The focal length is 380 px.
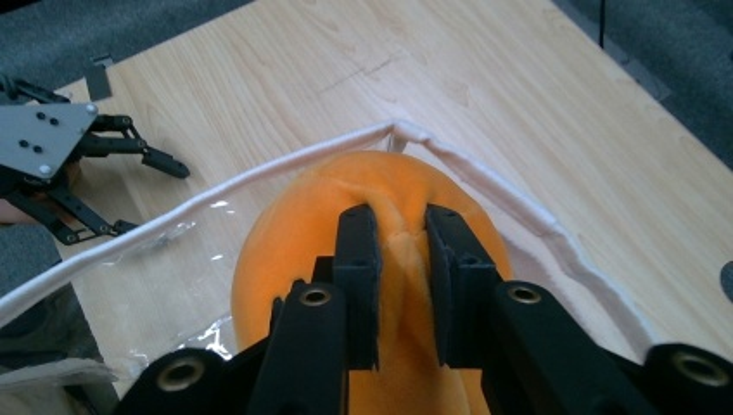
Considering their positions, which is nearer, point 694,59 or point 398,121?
point 398,121

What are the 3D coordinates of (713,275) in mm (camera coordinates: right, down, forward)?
(325, 64, 349)

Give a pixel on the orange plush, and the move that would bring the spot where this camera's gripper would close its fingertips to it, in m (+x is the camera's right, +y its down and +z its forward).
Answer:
(381, 215), offset (-0.005, -0.004, -0.016)

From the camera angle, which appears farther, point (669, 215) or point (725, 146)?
point (725, 146)

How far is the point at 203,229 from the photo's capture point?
0.350 metres

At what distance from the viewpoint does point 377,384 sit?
8.6cm

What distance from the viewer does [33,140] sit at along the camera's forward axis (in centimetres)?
24.9

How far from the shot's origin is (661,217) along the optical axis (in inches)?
14.42

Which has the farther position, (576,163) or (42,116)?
(576,163)

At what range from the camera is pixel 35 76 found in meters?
1.123

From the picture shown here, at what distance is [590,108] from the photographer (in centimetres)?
40.4

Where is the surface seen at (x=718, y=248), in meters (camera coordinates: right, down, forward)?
(0.337, 0.039, 0.357)

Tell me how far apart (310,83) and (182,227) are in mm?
195

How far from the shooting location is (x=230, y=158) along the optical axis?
374 mm

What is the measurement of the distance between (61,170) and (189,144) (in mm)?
116

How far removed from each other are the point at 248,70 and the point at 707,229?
0.493m

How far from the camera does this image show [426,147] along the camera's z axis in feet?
1.267

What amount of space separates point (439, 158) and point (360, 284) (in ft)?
1.072
